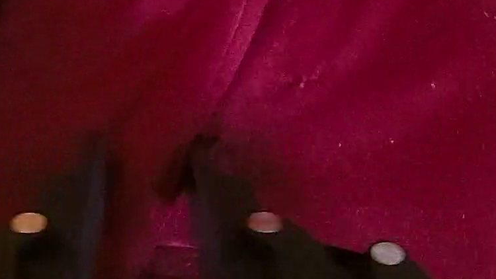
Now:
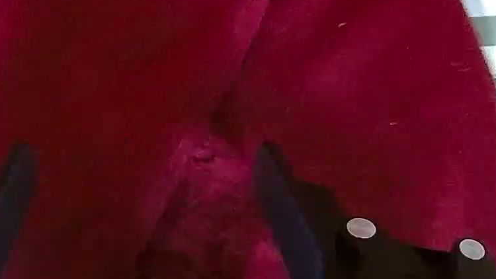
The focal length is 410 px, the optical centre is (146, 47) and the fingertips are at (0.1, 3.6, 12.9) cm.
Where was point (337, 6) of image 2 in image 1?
out of view
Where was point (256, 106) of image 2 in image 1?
[272, 84]
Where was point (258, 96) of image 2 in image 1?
[273, 73]
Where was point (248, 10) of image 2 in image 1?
out of view
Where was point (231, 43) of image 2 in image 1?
[236, 20]
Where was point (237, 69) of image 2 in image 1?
[247, 47]
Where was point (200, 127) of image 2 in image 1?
[207, 117]
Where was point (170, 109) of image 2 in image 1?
[177, 100]
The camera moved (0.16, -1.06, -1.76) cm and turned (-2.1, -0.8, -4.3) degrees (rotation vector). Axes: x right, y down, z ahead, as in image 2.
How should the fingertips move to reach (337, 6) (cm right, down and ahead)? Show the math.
Same point in image 1: out of view, so can't triangulate
Depth ≈ 14.1 cm
Right of the camera ≈ 7.2 cm
Down from the camera ≈ -1.5 cm
Offset = (right, down, depth) - fingertips = (7.2, -1.5, 14.1) - (0.1, 3.6, 12.9) = (7.1, -5.1, 1.2) cm
Between the fingers? no
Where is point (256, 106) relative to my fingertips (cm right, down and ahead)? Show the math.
Same point in image 1: (272, 84)
Lens distortion: small
With the camera's turn undone = (272, 84) rotated by (2.1, 0.8, 4.3) degrees = (275, 79)
Disparity in y = 79 - 106 = -27 px
Pixels from centre = 79 - 47 = 32 px
Depth = (focal length · move down - pixels from centre · move ahead) / disparity = (410 · (-1.06) - 32 · (-1.76)) / (-27) = (-434.6 - (-56.32)) / (-27) = -378.28 / (-27) = 14.0 cm
Right of the camera ≈ 3.9 cm
Down from the camera ≈ 2.1 cm
Offset = (right, down, depth) - fingertips = (3.9, 2.1, 14.0) - (0.1, 3.6, 12.9) = (3.8, -1.5, 1.1) cm
Between the fingers? maybe
